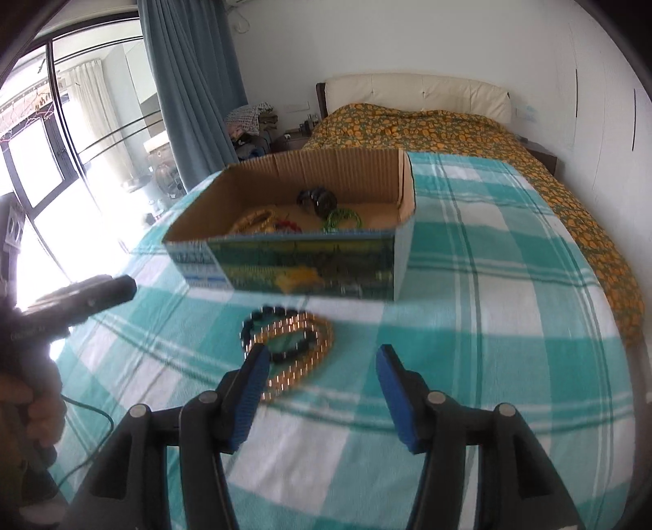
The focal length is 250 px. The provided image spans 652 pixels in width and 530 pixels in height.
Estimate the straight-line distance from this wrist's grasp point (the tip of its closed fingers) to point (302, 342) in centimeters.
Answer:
9.4

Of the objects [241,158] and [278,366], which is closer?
[278,366]

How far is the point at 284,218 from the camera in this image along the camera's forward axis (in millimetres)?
383

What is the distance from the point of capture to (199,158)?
1483mm

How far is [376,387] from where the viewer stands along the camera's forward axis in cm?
18.6

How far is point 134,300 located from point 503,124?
2.58 m

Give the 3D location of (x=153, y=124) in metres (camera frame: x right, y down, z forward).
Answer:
(-1.350, -1.272, 1.372)

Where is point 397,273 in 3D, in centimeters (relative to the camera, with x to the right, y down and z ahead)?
(6.9, -0.8, 21.8)

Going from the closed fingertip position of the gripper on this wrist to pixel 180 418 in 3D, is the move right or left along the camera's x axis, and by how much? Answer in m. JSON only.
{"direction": "left", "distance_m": 0.047}

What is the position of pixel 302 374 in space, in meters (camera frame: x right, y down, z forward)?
(-0.016, 0.078, 0.202)

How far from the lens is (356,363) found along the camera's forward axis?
0.20m

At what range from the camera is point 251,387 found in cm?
9.1

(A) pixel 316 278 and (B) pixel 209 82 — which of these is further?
(B) pixel 209 82

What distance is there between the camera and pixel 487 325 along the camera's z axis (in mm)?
199

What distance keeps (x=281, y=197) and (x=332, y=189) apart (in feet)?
0.30

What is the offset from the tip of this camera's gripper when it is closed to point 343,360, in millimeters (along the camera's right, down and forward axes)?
(18, 31, 80)

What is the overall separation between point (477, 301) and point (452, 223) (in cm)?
14.0

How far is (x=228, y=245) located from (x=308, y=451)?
0.648 feet

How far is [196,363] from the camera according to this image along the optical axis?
23.0cm

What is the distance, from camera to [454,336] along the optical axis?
0.659ft

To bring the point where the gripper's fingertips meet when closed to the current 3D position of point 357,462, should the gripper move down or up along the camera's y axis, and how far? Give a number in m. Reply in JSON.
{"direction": "down", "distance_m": 0.094}

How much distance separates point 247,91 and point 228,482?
2900mm

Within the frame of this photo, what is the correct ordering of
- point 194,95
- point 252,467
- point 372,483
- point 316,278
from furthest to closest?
point 194,95
point 316,278
point 252,467
point 372,483

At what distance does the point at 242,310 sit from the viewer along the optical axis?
271mm

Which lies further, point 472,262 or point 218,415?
point 472,262

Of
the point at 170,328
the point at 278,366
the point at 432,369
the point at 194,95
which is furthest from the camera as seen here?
the point at 194,95

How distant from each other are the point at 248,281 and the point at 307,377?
127mm
